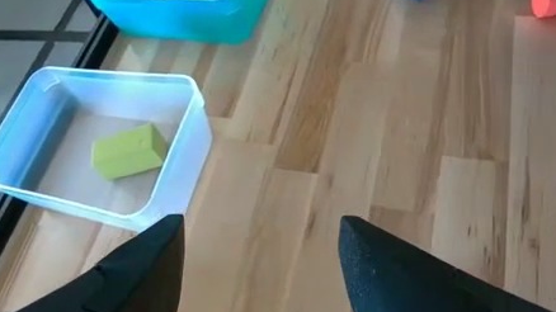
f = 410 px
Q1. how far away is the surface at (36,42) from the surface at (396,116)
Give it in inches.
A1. 83.3 inches

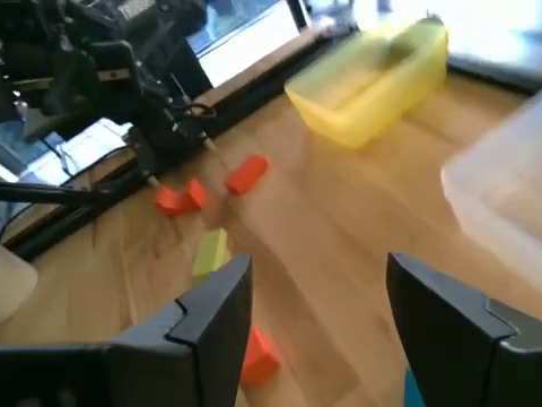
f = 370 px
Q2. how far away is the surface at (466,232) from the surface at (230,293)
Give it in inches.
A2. 11.6 inches

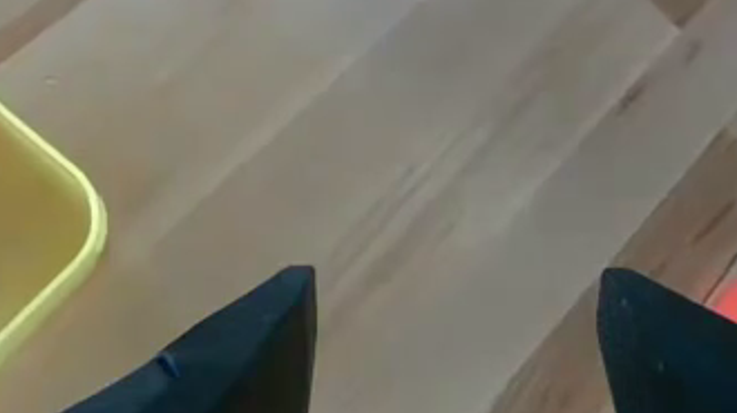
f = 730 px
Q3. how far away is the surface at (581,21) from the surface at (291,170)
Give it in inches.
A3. 5.8 inches

